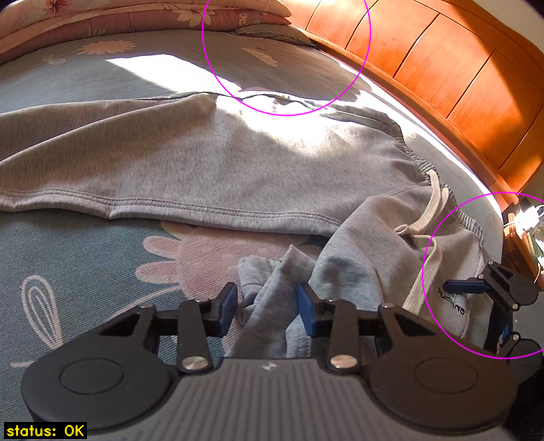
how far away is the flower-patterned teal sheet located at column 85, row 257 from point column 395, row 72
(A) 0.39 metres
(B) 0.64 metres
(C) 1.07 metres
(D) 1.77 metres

(C)

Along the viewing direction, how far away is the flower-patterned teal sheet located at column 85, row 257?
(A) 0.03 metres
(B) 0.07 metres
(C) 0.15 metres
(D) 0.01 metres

(C)

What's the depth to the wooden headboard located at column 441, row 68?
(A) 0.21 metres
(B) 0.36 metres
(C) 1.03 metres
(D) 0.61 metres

(D)

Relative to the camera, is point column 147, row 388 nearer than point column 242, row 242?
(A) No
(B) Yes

(B)

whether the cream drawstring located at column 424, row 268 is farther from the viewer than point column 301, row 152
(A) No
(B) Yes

(A)

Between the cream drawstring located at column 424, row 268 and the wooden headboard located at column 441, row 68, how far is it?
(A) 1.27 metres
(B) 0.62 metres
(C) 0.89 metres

(C)

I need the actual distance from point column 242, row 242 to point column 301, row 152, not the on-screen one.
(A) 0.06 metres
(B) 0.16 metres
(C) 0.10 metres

(B)

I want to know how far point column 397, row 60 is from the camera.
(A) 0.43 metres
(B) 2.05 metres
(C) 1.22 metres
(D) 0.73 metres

(D)

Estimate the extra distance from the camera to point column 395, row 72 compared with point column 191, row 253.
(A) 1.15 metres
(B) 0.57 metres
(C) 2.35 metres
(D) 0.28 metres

(B)

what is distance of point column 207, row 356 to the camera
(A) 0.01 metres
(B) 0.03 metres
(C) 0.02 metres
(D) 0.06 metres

(D)

